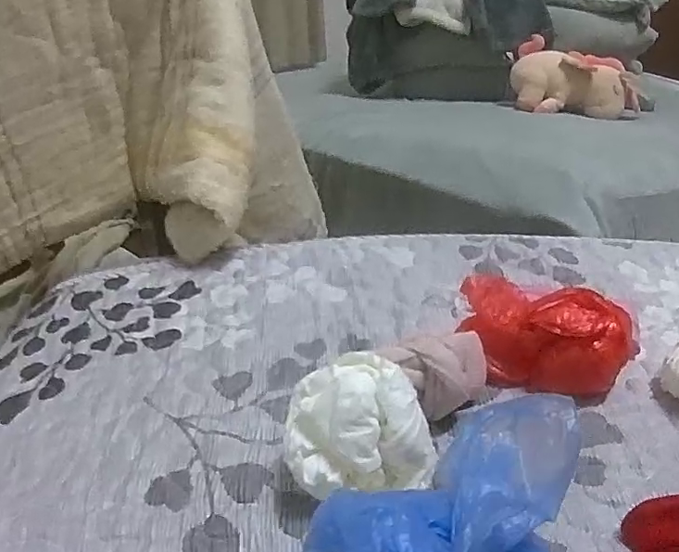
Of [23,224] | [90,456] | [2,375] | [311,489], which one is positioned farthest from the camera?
[23,224]

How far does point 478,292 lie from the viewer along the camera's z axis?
283 millimetres

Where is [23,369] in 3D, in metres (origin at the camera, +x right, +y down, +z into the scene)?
(-0.203, 0.046, 0.321)

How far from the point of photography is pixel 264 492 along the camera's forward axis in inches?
8.56

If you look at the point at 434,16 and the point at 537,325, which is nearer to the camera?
the point at 537,325

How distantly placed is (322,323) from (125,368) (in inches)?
4.67

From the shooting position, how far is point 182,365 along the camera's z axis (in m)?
0.307

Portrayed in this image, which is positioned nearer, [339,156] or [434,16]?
[339,156]

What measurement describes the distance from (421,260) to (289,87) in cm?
145.5

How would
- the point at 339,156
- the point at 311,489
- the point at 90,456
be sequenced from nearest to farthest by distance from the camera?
the point at 311,489, the point at 90,456, the point at 339,156

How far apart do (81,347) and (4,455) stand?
0.319 ft

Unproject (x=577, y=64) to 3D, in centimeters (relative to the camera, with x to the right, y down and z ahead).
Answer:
(50.5, -51.0, 115.1)

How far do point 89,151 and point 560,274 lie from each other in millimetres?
382

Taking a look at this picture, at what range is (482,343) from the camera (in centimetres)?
27.1

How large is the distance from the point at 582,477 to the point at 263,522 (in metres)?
0.133

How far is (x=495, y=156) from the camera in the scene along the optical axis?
0.779m

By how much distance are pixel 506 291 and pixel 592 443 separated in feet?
0.293

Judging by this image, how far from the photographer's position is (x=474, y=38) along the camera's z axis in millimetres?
1331

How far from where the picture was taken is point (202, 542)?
196 millimetres

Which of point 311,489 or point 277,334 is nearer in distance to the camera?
point 311,489

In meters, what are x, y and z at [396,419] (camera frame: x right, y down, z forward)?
(0.020, 0.049, 0.189)

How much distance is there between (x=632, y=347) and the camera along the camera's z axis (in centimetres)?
25.0

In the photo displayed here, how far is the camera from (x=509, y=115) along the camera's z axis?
1137 mm
